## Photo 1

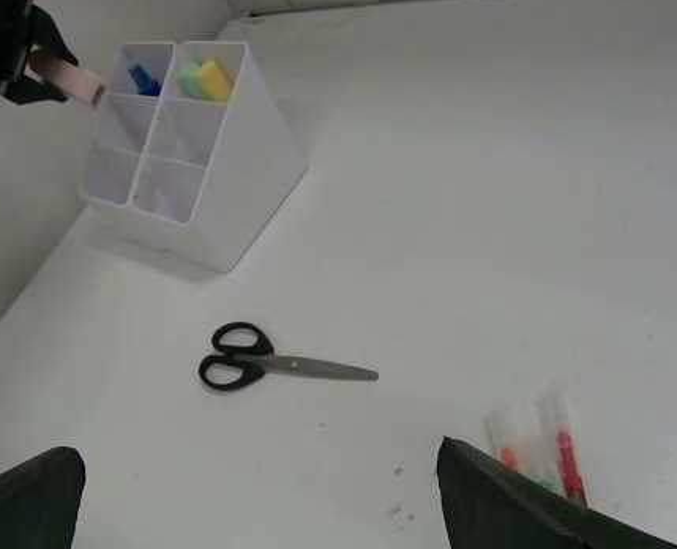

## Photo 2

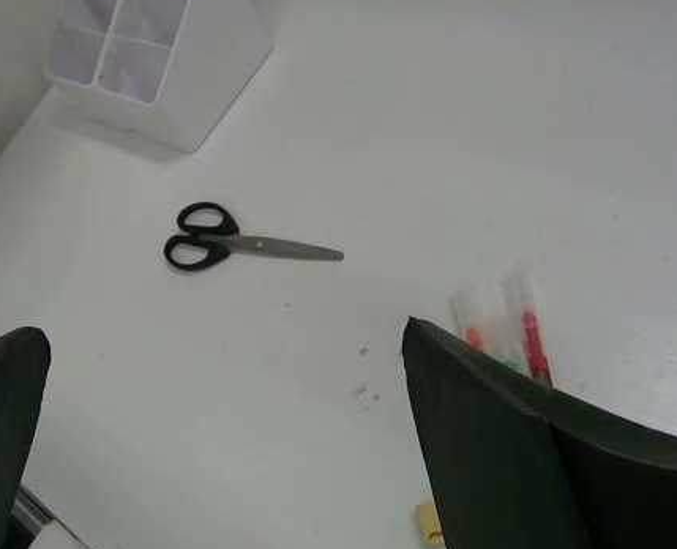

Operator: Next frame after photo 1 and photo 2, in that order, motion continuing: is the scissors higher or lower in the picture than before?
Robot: higher
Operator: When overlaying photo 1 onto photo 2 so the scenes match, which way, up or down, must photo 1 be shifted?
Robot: up
